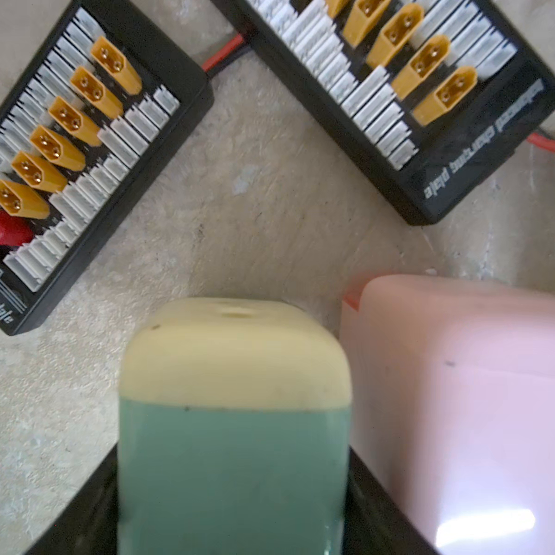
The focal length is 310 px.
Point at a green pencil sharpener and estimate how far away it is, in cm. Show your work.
Pixel: (231, 432)
Edges: (119, 426), (349, 426)
Span in pixels = 349 - 119 = 230 px
Physical span ≈ 4.9 cm
Depth = focal length · physical span / span in pixels = 310 · 4.9 / 230 = 6.6 cm
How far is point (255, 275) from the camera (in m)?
0.150
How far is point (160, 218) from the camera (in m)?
0.153
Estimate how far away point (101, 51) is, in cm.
12.5
